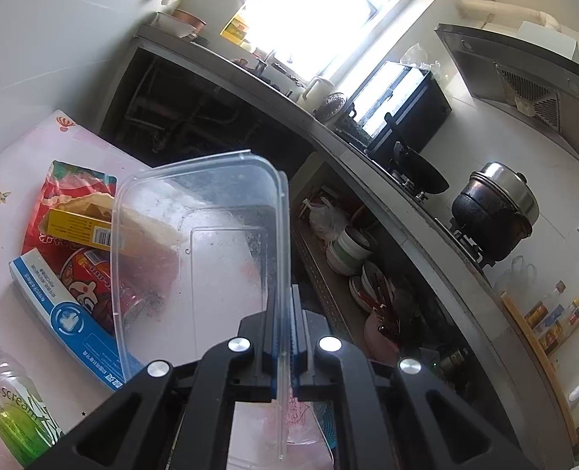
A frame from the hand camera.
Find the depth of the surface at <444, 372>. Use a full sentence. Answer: The surface at <444, 372> sits 739 mm from the camera.
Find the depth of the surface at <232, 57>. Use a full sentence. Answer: The surface at <232, 57> sits 1259 mm from the camera.
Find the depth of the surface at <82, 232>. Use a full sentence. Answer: The surface at <82, 232> sits 208 mm from the camera.
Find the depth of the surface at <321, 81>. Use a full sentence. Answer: The surface at <321, 81> sits 1459 mm from the camera.
